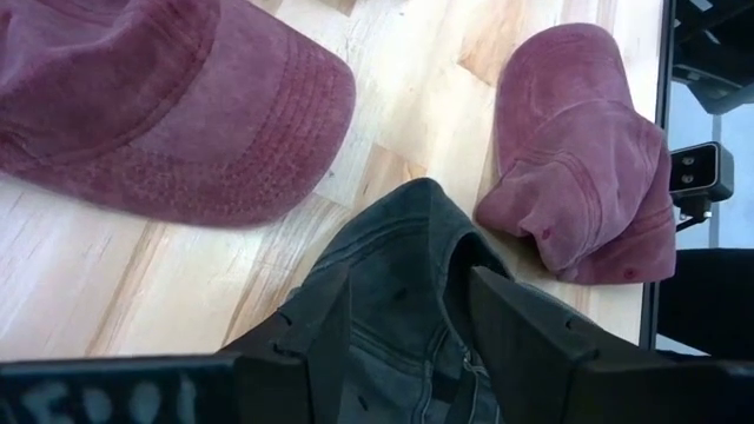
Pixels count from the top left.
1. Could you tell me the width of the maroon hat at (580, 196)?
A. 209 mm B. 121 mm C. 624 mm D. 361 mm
B
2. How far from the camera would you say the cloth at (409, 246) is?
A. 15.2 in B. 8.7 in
B
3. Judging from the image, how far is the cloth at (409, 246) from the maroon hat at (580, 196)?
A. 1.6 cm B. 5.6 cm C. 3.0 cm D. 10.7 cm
D
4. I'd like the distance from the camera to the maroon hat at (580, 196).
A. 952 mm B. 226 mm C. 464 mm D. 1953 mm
B
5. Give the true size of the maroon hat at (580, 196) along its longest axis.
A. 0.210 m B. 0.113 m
A
